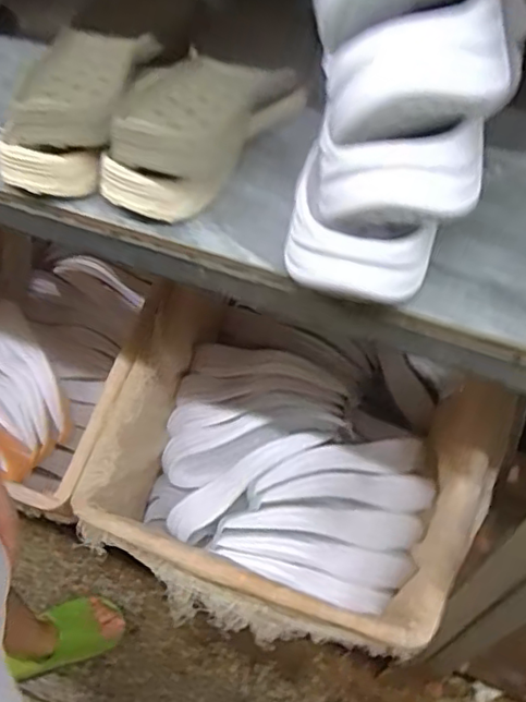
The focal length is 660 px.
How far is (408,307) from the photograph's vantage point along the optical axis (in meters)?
0.432

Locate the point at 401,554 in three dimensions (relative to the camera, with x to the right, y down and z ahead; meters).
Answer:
(0.184, 0.279, 0.895)

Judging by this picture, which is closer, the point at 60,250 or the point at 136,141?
the point at 136,141

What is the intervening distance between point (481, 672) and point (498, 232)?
0.905m

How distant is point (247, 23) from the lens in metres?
0.666

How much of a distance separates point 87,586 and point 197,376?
524 mm

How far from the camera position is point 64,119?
450 mm

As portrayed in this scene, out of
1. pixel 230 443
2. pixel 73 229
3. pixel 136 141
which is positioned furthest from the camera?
pixel 230 443

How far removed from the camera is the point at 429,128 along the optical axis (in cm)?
34.7

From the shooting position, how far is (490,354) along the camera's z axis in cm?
43.1

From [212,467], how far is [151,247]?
55.1 cm

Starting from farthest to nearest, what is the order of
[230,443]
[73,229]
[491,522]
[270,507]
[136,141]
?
[491,522], [230,443], [270,507], [73,229], [136,141]

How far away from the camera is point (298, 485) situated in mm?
873

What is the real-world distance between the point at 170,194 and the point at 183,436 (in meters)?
0.594

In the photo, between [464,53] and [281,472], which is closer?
[464,53]

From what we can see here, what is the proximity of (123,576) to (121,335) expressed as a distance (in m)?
0.472

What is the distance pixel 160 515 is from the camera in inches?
41.67

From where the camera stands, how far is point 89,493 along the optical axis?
0.825 metres

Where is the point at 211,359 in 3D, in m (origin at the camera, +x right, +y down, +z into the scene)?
(-0.084, 0.016, 1.016)

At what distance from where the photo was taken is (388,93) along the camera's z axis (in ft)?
1.058

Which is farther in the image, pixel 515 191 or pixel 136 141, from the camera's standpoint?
pixel 515 191

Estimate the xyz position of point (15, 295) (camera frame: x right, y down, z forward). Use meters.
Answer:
(-0.507, -0.108, 1.307)

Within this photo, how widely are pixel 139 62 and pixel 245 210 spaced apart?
0.526 feet
